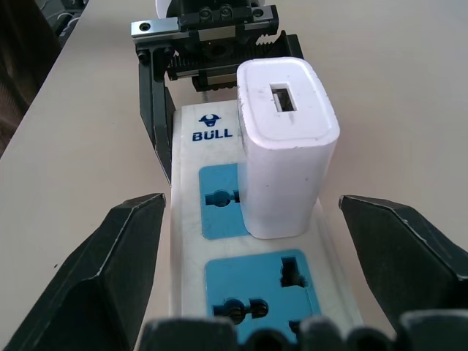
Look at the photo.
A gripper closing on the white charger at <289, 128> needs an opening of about 1 inch.
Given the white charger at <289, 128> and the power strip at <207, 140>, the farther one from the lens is the power strip.
